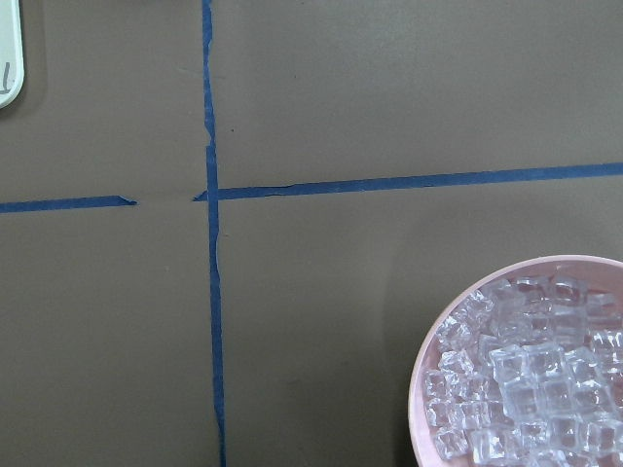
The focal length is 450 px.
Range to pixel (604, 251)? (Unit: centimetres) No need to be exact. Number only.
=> 37
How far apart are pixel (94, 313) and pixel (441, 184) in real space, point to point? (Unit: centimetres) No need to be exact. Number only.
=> 34
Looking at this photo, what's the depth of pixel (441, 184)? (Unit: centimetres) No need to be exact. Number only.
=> 39
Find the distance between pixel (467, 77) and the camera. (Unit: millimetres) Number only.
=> 386
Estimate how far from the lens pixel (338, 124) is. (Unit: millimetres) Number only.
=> 399
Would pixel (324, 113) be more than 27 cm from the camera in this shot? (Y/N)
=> Y
